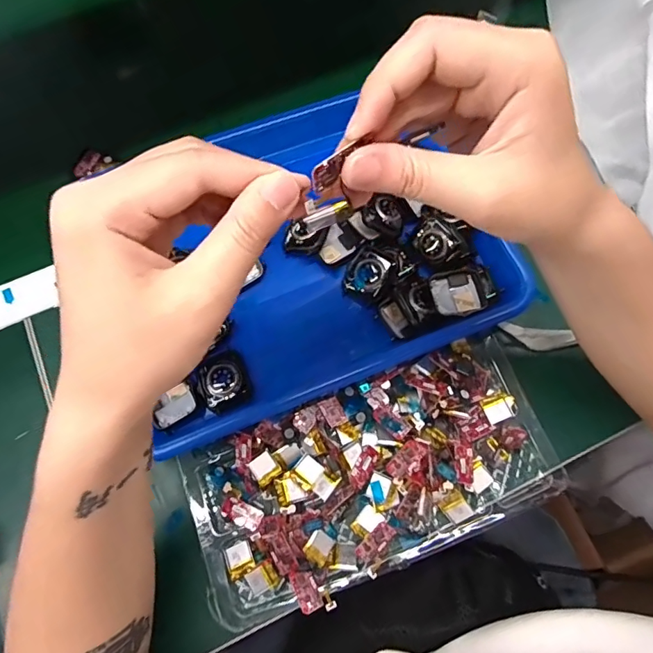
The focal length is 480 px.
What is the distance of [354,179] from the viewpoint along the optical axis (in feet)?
0.59

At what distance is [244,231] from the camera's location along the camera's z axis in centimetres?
16.5

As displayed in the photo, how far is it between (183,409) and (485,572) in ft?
1.02

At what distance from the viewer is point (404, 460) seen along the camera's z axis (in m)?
0.33

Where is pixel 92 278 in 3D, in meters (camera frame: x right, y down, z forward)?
(-0.076, -0.015, 0.155)

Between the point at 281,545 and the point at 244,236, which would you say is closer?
the point at 244,236

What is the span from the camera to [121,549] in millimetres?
221

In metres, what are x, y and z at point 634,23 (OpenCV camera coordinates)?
(0.250, -0.245, 0.389)

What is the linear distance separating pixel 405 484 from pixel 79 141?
33.89 inches

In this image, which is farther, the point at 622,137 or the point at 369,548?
the point at 622,137

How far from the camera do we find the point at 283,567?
1.083 feet

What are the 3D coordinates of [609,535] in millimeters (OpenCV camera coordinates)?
(480, 354, 814)

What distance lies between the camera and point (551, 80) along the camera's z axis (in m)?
0.17

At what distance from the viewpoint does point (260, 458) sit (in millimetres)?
344

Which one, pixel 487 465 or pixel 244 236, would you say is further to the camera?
pixel 487 465

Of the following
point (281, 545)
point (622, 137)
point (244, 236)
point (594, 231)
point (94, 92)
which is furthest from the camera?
point (94, 92)

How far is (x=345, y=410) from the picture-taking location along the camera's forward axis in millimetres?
354

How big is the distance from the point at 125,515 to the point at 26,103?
0.83 metres

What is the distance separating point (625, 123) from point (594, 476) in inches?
23.27

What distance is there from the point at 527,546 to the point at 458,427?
0.829 ft

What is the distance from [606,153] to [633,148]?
0.066ft

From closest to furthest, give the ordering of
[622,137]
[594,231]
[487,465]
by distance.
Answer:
[594,231], [487,465], [622,137]

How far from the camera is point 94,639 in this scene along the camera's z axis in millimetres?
236
